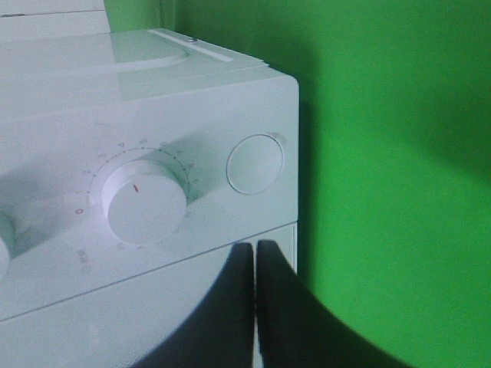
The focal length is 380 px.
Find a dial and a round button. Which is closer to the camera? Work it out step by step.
Dial: at (146, 204), depth ≈ 17.6 cm
Round button: at (255, 163), depth ≈ 21.2 cm
Depths: 17.6 < 21.2
Closer to the camera: dial
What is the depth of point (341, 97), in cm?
20.3
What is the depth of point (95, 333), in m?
0.211
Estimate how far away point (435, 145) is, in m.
0.158
